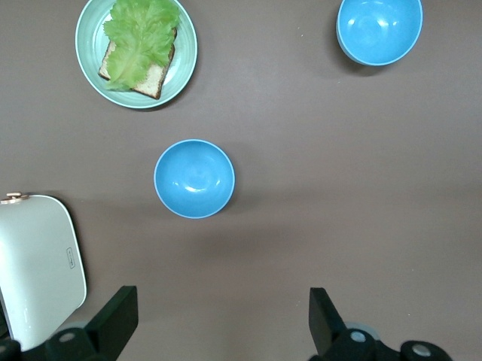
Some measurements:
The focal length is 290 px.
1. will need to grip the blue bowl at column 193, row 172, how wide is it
13.4 cm
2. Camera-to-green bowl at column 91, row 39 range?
48.6 cm
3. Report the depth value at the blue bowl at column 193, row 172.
52.3 cm
